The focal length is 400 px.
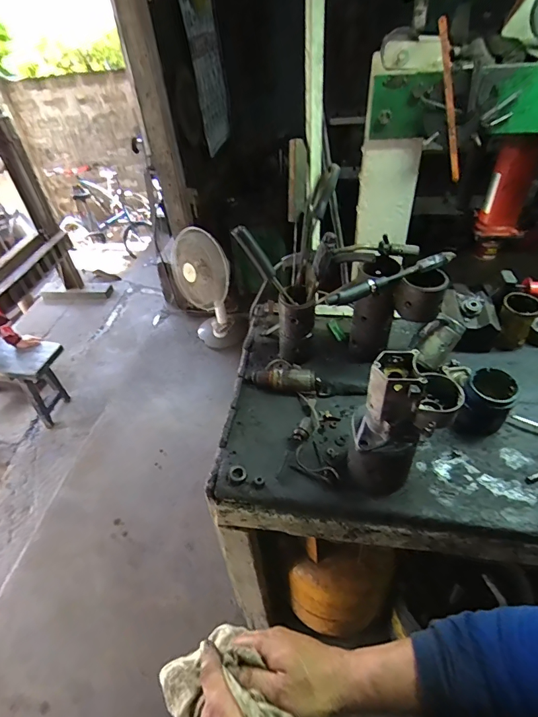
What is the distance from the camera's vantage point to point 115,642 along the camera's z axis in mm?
1271

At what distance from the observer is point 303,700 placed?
14.37 inches

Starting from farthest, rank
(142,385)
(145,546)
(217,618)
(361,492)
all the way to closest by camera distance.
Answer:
(142,385)
(145,546)
(217,618)
(361,492)

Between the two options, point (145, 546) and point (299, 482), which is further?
point (145, 546)

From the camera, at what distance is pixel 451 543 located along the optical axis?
693 mm

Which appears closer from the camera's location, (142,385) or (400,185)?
(400,185)

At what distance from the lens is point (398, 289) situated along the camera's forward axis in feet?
2.607

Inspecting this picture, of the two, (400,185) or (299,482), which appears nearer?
(299,482)

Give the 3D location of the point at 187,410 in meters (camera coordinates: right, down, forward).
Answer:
(-0.397, 0.253, 1.948)

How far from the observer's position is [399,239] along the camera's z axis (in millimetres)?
1016

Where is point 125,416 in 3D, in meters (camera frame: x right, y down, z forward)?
(-0.710, 0.287, 1.987)

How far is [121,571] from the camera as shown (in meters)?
1.418

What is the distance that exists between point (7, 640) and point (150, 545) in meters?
0.506

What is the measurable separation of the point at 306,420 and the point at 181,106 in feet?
6.084

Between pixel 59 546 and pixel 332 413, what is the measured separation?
1.302 m

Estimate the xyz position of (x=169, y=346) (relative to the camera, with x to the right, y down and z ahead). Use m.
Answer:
(-0.578, -0.071, 2.324)

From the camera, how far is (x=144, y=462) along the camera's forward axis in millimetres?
1826

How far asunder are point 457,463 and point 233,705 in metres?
0.559

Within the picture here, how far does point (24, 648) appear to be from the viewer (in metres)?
1.294

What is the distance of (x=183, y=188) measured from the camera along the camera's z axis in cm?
207.7

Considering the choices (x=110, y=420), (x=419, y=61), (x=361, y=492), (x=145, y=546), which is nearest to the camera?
(x=361, y=492)

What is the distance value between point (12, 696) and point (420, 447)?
1415 millimetres

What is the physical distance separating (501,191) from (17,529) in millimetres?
2283
